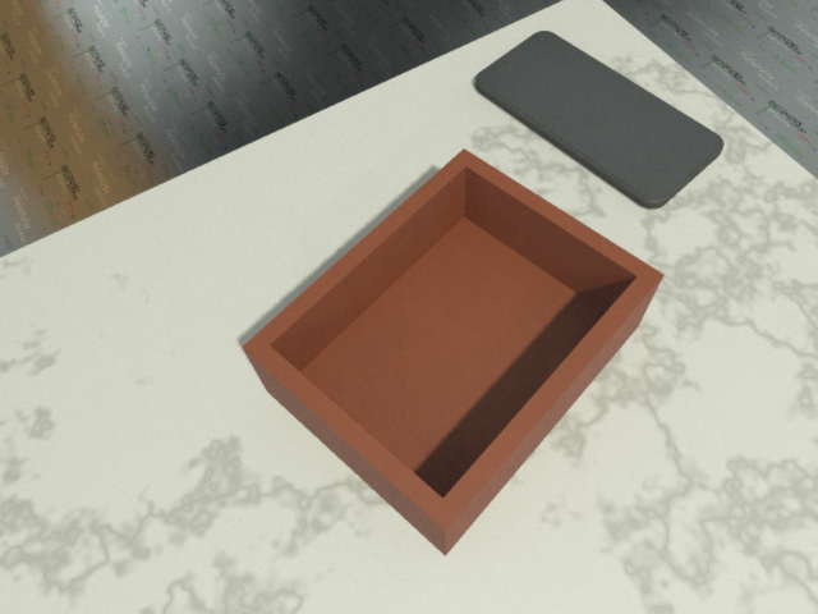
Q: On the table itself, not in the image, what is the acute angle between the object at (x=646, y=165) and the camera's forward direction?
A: Approximately 38°.
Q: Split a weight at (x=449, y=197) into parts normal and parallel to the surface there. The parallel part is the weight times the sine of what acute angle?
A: Approximately 90°.
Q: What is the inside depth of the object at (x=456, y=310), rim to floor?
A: Approximately 4.1 centimeters.
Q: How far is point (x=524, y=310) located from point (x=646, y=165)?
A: Approximately 12.1 centimeters.
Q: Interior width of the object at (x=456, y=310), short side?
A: Approximately 10.0 centimeters.
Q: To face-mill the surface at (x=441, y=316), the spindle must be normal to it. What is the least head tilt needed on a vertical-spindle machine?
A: Approximately 0°.
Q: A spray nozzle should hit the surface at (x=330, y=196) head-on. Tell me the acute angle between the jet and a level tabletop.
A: Approximately 90°.
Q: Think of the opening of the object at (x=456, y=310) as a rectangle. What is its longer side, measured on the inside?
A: Approximately 13.3 centimeters.
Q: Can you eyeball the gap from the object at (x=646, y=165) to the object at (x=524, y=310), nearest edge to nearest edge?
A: Approximately 6.6 centimeters.
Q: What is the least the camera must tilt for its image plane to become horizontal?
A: Approximately 30°.
